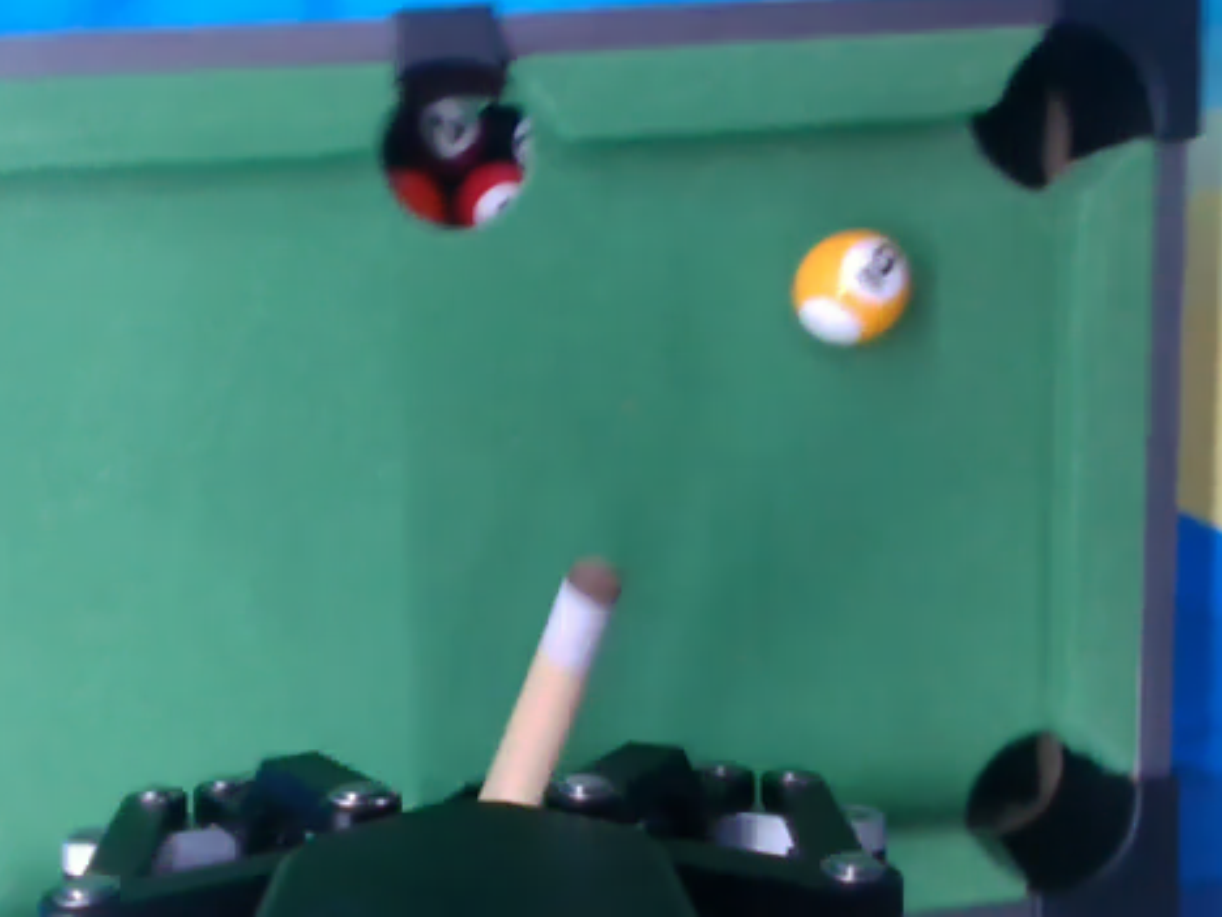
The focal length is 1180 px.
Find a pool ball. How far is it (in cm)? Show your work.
Pixel: (855, 267)
Edge pixels: (795, 288), (909, 288)
Span in pixels = 909 − 795 = 114 px
Real span ≈ 2.6 cm
Depth = focal length × real span / span in pixels = 1180 × 2.6 / 114 = 26.9 cm
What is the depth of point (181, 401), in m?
0.287
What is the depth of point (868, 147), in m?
0.292
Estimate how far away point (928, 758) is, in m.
0.316
